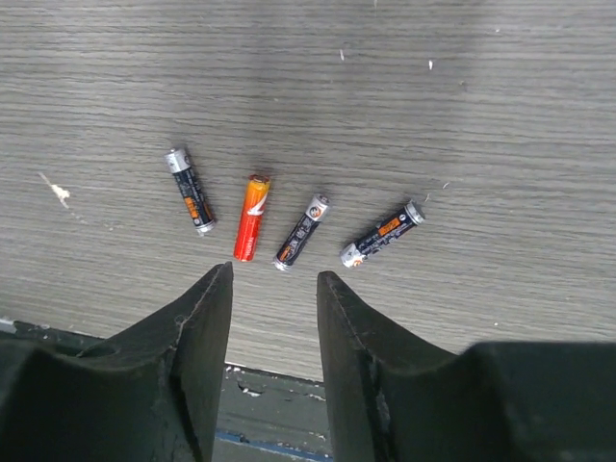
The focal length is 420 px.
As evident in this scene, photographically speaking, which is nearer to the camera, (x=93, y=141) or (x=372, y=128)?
(x=372, y=128)

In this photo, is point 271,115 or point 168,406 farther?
point 271,115

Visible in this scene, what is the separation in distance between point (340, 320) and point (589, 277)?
0.486ft

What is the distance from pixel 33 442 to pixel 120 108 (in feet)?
0.62

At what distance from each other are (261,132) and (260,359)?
13.3cm

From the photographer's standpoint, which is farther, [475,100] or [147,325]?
[475,100]

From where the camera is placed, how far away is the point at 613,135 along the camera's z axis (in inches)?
6.46

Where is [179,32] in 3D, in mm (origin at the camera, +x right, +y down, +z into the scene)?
(-55, -86, 175)

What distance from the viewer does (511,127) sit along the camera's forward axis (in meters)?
0.17

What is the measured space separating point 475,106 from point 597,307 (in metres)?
0.11

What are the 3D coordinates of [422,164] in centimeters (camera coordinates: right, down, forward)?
(4.8, -2.9, 18.1)

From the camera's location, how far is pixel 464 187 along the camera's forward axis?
0.597 feet

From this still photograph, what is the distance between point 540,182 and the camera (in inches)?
6.91

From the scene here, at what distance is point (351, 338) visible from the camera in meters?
0.09

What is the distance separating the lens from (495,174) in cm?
17.7

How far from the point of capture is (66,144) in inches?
8.18

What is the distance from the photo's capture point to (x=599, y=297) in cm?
19.1

